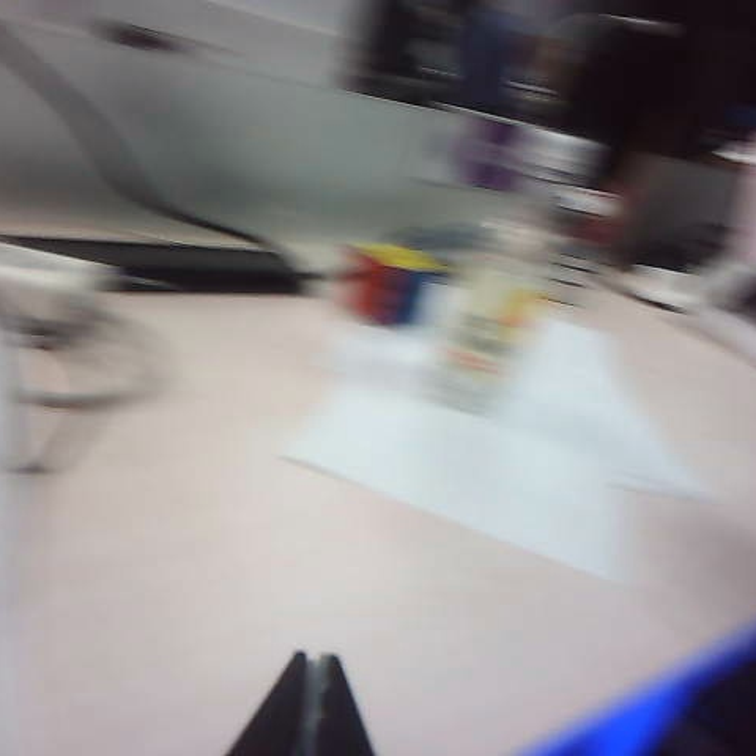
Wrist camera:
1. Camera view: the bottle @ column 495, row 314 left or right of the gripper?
Right!
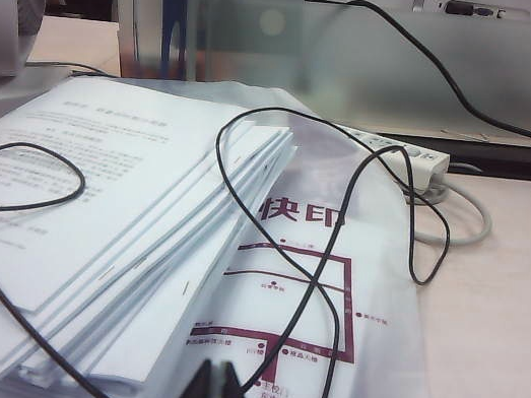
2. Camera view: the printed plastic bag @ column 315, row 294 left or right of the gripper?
Right!
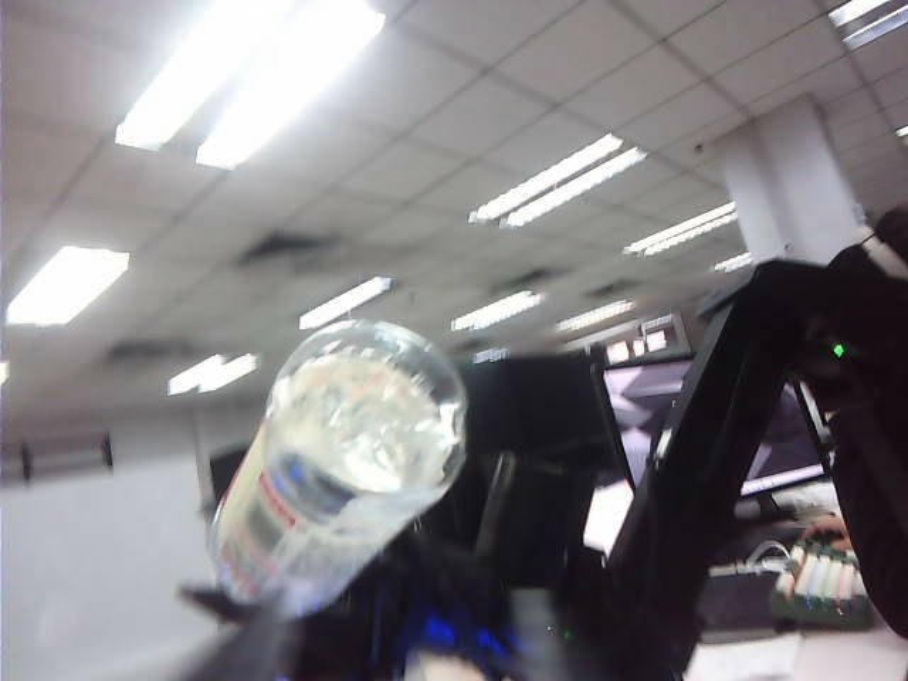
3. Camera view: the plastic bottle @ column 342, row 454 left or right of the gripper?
Left!
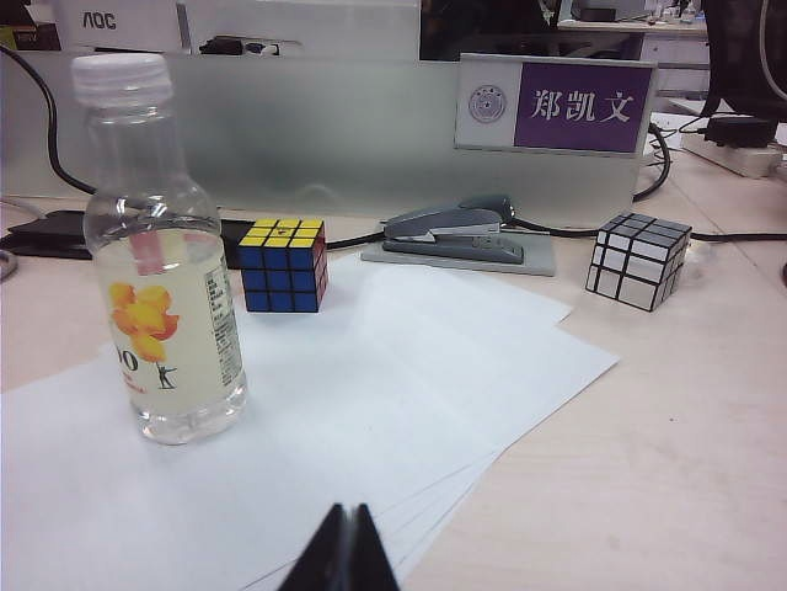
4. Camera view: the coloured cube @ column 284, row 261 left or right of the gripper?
Left!
